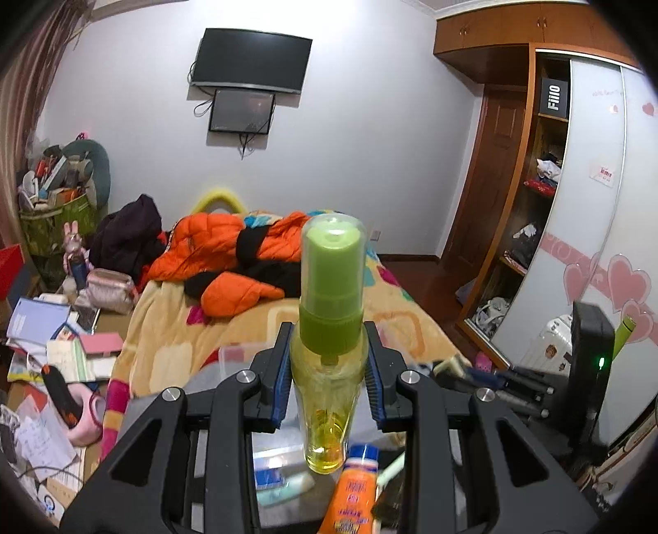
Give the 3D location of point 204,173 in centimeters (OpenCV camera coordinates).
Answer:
(-83.8, -61.8, 146.4)

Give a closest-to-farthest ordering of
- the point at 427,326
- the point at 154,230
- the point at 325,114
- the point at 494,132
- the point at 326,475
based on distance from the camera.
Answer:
the point at 326,475, the point at 427,326, the point at 154,230, the point at 325,114, the point at 494,132

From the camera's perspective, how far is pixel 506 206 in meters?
1.175

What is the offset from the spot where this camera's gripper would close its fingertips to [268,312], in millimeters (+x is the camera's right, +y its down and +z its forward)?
(-140, 74, 431)

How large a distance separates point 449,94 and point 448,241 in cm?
149.5

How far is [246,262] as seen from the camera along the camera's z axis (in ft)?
2.385

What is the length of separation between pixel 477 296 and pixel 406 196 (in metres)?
1.112

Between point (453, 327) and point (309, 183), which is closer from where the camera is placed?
point (453, 327)

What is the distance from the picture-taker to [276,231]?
2.763 feet

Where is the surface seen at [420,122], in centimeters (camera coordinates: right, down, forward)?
(77.5, -121.6, 179.7)

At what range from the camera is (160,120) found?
1.159 metres

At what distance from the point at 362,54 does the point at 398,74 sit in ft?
1.123

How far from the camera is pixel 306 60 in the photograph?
125.3 cm

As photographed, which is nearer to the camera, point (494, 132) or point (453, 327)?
point (453, 327)

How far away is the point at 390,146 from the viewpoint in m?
1.836

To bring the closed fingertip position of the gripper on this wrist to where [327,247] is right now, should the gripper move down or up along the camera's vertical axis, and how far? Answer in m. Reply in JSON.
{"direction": "up", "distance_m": 0.040}

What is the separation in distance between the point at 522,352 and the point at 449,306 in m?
0.798

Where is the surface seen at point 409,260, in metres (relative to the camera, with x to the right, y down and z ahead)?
(0.822, -0.049, 2.514)

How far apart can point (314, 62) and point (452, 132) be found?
1410 millimetres

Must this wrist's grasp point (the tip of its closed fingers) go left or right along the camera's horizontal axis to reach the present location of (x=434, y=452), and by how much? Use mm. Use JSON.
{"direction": "right", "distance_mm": 26}

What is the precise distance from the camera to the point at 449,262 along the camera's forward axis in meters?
2.396

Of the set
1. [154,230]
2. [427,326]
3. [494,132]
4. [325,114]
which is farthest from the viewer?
[494,132]

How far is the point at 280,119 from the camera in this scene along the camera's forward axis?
4.819 feet

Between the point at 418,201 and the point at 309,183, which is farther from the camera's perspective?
the point at 418,201

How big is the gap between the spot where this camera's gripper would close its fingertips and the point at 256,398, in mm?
65

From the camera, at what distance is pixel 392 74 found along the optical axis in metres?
1.514

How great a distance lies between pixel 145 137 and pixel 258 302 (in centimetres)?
149.3
